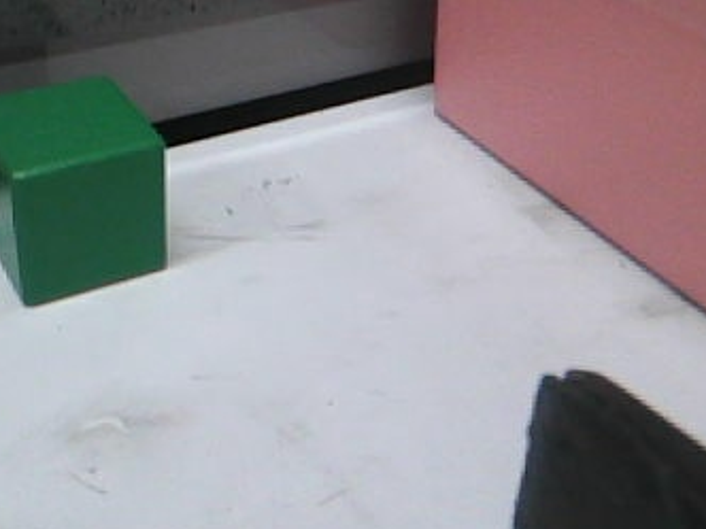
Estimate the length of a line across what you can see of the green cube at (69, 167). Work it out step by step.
Physical size ≈ 6.6 cm
Opposite edges: (53, 86), (93, 288)
Apparent size = √((93 - 53)² + (288 - 86)²) = 206 px
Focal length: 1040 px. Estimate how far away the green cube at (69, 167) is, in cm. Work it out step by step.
Distance = focal length · physical size / apparent size = 1040 · 6.6 / 206 = 33.3 cm
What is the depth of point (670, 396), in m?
0.297
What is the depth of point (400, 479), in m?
0.271
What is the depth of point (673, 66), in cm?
30.4
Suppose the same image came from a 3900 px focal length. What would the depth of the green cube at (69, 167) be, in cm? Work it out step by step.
Distance = focal length · physical size / apparent size = 3900 · 6.6 / 206 = 125.0 cm
